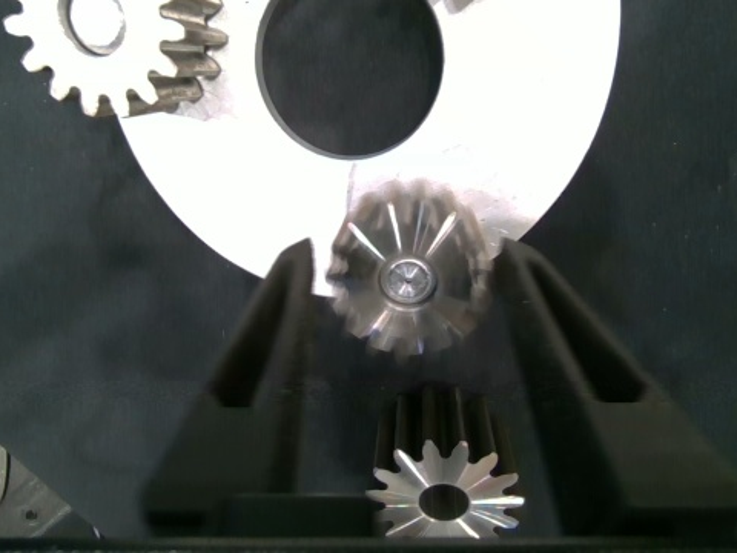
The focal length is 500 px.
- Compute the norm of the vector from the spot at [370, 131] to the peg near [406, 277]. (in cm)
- Approximately 5.0 cm.
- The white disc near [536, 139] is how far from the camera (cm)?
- 13.5 cm or so.
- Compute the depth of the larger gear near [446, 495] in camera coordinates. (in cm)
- Depth: 15.7 cm.
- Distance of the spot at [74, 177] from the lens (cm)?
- 15.7 cm.
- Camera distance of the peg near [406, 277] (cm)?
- It's about 11.7 cm away.
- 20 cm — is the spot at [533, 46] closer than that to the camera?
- yes
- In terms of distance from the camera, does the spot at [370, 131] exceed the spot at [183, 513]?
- yes
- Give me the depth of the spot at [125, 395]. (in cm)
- That's 18.9 cm.
